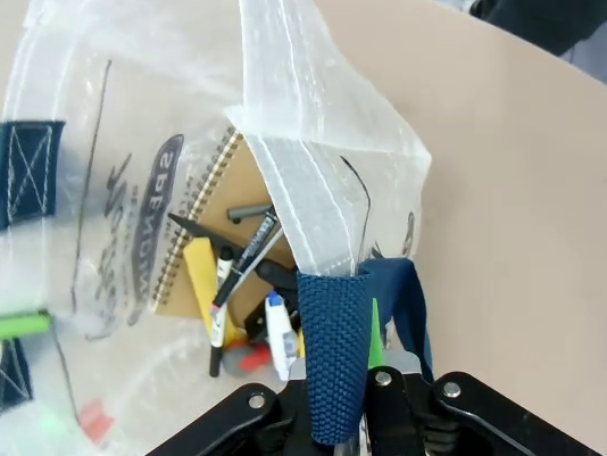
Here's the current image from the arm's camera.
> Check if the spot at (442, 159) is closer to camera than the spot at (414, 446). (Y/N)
N
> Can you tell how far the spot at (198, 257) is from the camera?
approximately 342 mm
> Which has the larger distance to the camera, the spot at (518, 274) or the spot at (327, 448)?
the spot at (518, 274)
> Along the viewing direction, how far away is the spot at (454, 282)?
approximately 382 mm
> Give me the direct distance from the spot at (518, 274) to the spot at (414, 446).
approximately 350 mm
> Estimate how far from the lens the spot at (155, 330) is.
approximately 414 mm
